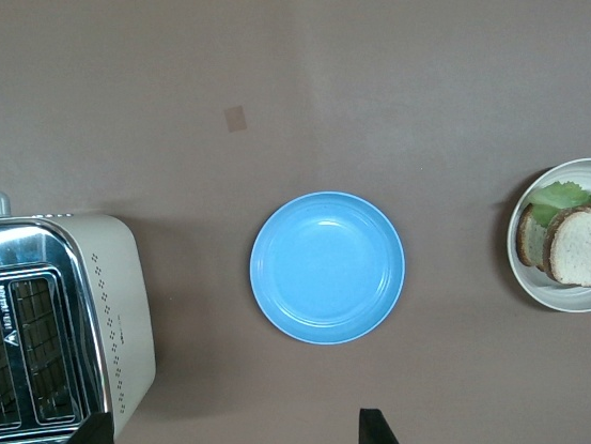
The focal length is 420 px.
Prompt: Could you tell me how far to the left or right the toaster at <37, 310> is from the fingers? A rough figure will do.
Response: 21 cm left

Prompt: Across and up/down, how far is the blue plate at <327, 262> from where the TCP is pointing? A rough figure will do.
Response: 9 cm right, 3 cm up

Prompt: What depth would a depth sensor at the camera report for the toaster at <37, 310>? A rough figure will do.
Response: 40 cm

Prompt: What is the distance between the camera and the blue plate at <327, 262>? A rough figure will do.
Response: 55 cm

